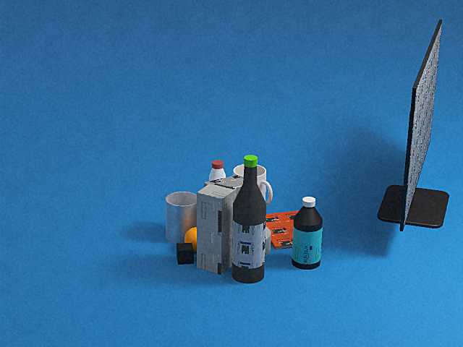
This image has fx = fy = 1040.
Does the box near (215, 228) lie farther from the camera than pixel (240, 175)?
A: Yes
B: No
B
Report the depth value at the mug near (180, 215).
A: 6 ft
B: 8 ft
B
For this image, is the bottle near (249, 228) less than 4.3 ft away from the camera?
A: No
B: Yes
A
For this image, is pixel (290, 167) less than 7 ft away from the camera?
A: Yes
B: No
B
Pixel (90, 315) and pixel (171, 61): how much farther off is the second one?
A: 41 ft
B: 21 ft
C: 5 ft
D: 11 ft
C
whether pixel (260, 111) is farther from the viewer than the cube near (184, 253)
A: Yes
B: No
A
